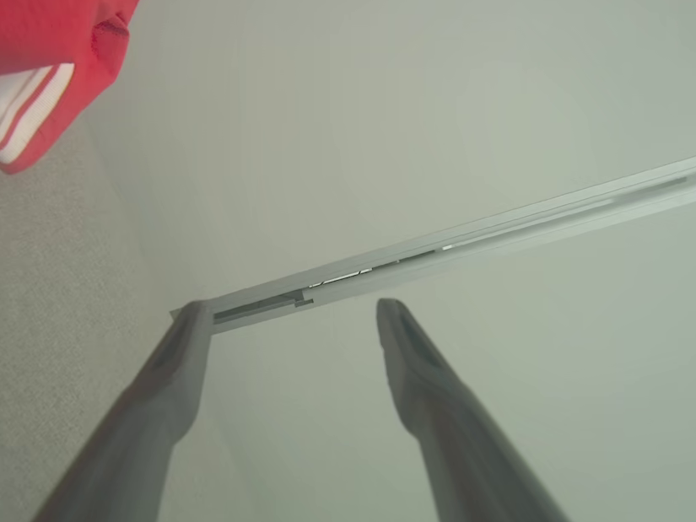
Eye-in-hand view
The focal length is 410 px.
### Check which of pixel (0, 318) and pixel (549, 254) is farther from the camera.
pixel (549, 254)

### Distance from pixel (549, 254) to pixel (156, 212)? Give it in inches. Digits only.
25.8

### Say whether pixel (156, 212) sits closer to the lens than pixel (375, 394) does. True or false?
True

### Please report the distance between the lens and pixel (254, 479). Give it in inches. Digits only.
31.3

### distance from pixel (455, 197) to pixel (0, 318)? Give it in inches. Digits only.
24.8

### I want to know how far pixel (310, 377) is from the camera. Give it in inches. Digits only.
29.8

